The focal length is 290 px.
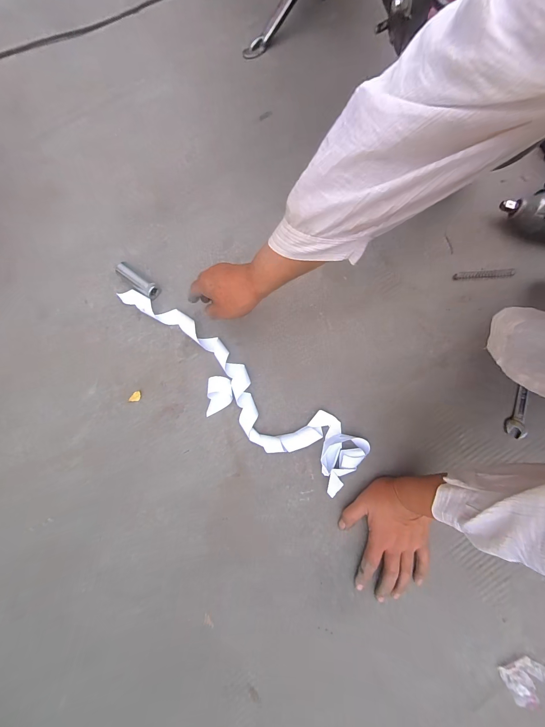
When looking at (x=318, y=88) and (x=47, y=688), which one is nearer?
(x=47, y=688)

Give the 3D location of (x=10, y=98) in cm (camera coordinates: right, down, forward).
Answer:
(-56.1, -56.8, 61.8)

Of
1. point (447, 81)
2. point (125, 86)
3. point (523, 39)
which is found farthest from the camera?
point (125, 86)

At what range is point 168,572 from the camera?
1.452 ft

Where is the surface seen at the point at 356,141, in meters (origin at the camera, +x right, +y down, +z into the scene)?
(0.061, -0.161, 0.209)

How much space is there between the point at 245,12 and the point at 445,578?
1.142 meters

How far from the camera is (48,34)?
2.082 feet

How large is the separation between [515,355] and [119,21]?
1.009 meters

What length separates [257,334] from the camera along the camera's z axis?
1.629ft

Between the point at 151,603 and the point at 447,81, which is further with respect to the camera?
the point at 151,603

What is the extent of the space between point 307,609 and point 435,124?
570 mm

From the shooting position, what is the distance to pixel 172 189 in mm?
555

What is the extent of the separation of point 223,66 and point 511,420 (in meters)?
0.874

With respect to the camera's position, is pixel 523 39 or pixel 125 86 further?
pixel 125 86

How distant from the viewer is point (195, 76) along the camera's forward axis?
609mm

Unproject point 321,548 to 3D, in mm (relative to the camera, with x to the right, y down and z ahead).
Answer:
(73, 277, 432)

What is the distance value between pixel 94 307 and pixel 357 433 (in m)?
0.504

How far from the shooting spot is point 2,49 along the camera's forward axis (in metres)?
0.645

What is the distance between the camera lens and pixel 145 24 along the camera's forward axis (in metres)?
0.635

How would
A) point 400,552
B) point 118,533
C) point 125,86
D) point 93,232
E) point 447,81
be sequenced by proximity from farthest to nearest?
point 125,86 > point 93,232 > point 118,533 > point 400,552 > point 447,81

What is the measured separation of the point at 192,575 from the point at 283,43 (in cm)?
101.4

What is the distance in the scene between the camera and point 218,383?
45.2cm

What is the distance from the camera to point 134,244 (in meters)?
0.533
